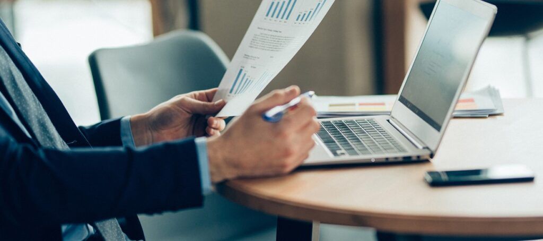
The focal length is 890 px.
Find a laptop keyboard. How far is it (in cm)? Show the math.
Location: (357, 138)
Opposite edges: (318, 132), (405, 150)
Size in pixels = sqrt((405 - 318)**2 + (150 - 132)**2) = 89 px
Actual size ~ 13.2 cm
Distance = focal length * actual size / size in pixels = 890 * 13.2 / 89 = 132.0 cm
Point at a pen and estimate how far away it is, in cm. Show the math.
Location: (284, 108)
Opposite edges: (264, 119), (314, 91)
Size in pixels = sqrt((314 - 264)**2 + (119 - 91)**2) = 57 px
Actual size ~ 7.6 cm
Distance = focal length * actual size / size in pixels = 890 * 7.6 / 57 = 118.7 cm
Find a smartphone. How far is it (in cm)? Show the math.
Location: (480, 175)
Opposite edges: (425, 179), (533, 172)
Size in pixels = sqrt((533 - 425)**2 + (179 - 172)**2) = 108 px
Actual size ~ 14.1 cm
Distance = focal length * actual size / size in pixels = 890 * 14.1 / 108 = 116.2 cm
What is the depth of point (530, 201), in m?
1.094
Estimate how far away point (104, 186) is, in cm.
114.0
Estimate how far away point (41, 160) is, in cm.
113.5
